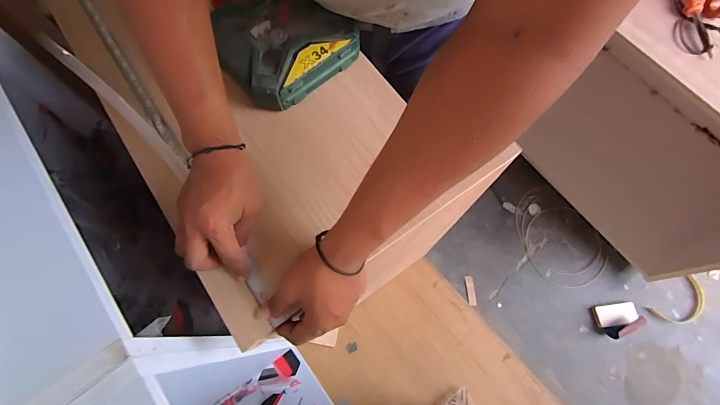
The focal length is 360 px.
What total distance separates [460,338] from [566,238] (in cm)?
50.8

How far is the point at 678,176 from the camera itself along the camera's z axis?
4.044 feet

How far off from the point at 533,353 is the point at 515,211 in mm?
445

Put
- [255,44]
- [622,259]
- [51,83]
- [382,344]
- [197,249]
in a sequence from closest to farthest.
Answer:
1. [197,249]
2. [255,44]
3. [51,83]
4. [382,344]
5. [622,259]

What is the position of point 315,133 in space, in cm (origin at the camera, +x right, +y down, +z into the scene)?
(-5.5, -8.6, 45.0)

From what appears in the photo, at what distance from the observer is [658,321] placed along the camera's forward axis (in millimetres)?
1123

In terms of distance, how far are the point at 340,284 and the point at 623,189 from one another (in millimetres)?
1375

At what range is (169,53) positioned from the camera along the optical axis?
31.6 cm

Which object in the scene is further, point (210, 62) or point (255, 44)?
point (255, 44)

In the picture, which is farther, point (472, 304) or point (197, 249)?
point (472, 304)

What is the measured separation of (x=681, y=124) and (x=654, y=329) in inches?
28.59

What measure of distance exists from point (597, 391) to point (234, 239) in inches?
48.08

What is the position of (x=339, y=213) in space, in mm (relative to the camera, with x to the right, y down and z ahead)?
(-24, 13, 421)

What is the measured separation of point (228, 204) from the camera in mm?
351

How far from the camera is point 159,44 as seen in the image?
0.311m

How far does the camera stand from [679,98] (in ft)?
4.263

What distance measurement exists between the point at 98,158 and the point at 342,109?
0.553m

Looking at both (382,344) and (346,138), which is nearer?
(346,138)

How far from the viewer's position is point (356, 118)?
465 mm

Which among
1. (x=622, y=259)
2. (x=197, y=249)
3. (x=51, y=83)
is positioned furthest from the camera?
(x=622, y=259)

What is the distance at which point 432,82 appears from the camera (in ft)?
0.883

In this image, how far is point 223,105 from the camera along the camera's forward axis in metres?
0.353

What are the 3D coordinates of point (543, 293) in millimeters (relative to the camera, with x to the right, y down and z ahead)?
(581, 287, 1153)
